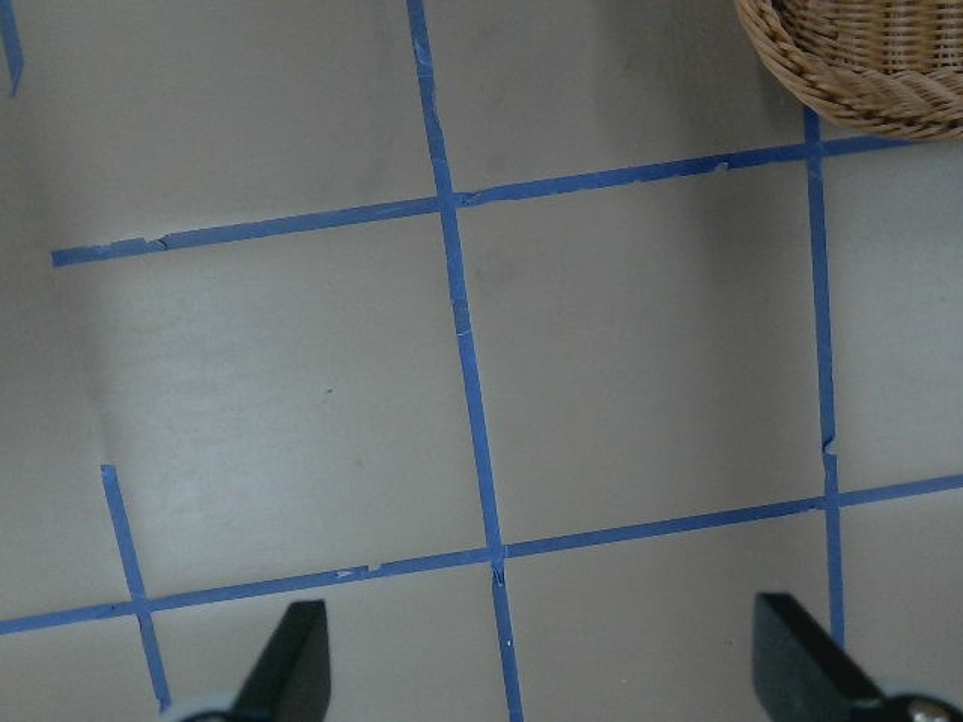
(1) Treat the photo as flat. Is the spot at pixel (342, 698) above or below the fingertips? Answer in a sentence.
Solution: In the photo, the spot at pixel (342, 698) is below the fingertips.
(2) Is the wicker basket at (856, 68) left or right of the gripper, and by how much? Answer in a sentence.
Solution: Lining my fingers up with the wicker basket at (856, 68) takes a sideways move of 21.3 centimetres right.
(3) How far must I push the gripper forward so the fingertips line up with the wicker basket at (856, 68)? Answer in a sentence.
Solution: Measured along the approach axis, the fingertips are short of the wicker basket at (856, 68) by 28.8 centimetres.
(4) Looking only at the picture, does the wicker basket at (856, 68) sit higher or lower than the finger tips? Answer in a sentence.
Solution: The wicker basket at (856, 68) is higher in the picture.
